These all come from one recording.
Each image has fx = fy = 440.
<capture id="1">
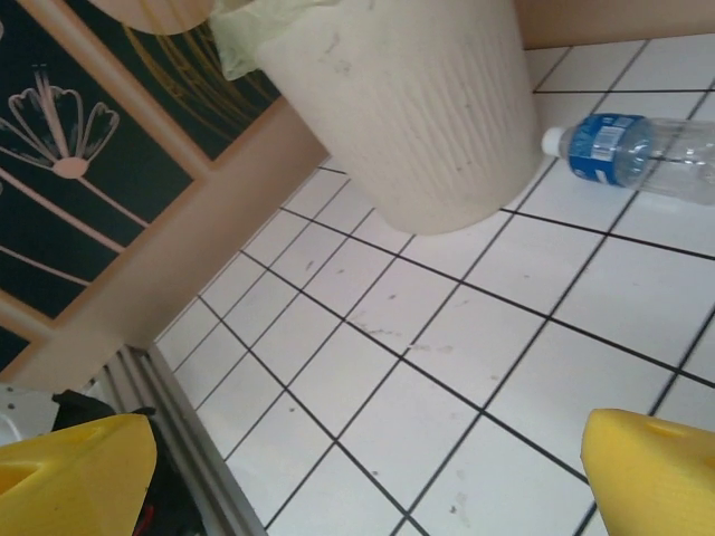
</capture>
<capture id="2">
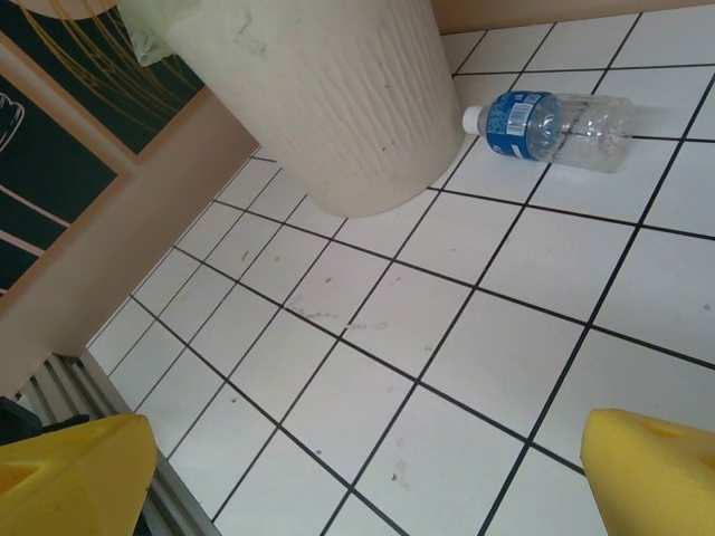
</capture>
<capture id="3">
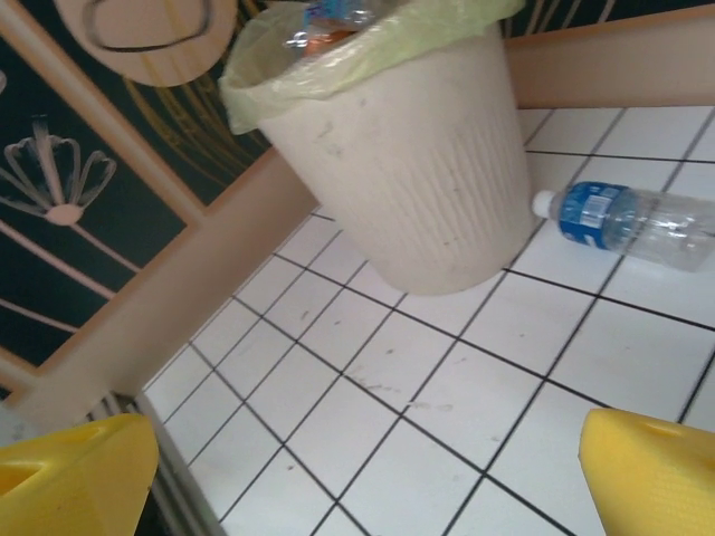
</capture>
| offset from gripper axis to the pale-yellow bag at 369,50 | Right 0.5 cm; up 7.4 cm. |
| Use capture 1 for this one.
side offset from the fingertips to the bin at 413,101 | Right 4.5 cm. |
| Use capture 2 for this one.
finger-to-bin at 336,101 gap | 35.7 cm. |
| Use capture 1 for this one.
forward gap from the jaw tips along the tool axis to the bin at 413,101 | 33.3 cm. |
